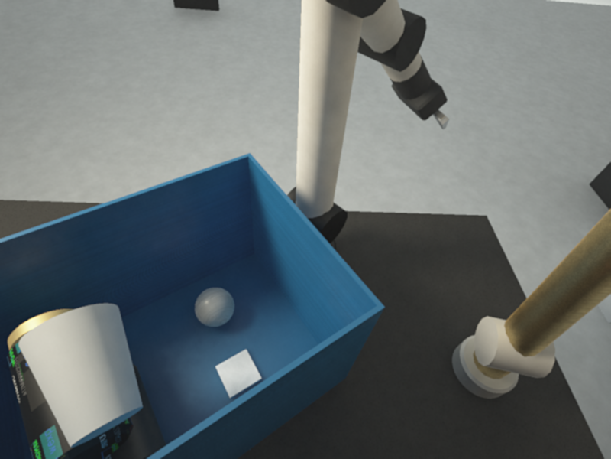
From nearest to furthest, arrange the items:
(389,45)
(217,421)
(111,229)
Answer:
1. (217,421)
2. (111,229)
3. (389,45)

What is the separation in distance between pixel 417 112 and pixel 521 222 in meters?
1.416

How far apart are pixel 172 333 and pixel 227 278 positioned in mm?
119

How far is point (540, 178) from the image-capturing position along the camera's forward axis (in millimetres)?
1934

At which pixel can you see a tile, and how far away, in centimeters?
[238, 373], 47.5 centimeters

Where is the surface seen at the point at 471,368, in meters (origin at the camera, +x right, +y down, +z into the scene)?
(0.231, 0.193, 0.479)

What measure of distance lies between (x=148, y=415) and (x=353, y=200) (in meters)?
1.422

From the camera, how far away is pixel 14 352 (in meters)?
0.341

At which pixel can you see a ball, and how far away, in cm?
[214,307], 48.4 cm

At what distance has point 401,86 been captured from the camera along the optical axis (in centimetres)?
57.0

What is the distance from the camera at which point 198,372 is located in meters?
0.478

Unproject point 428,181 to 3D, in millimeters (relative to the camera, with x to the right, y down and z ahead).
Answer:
(657, -256, 1842)

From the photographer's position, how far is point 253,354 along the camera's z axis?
49.9 centimetres

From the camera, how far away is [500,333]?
0.420 metres

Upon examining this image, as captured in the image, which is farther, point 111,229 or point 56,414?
point 111,229

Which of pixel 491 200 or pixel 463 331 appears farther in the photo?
pixel 491 200

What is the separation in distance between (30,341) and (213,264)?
0.290m

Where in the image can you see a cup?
(84, 370)

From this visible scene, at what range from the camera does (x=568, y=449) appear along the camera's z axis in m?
0.456

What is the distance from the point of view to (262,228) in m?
0.517
